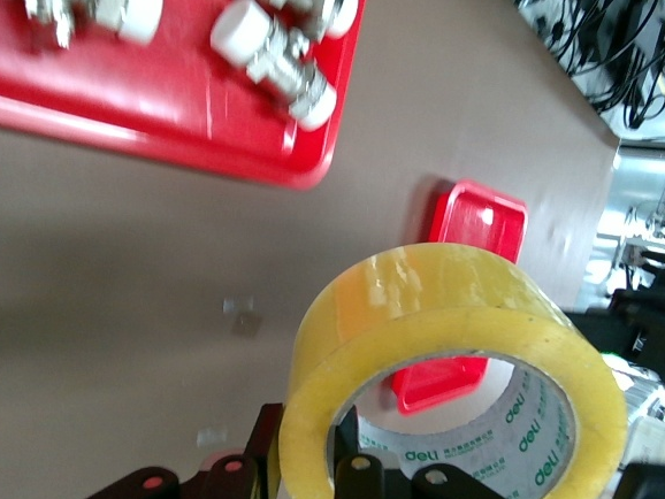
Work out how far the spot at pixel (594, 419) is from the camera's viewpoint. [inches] about 5.2 inches
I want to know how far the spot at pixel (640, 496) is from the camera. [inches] about 9.5 inches
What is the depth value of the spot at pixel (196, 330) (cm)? about 38.9 centimeters
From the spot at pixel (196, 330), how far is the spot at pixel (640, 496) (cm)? about 33.3 centimeters
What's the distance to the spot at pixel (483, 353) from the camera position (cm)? about 12.6 centimeters
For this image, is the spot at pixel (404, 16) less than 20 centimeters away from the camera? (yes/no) no
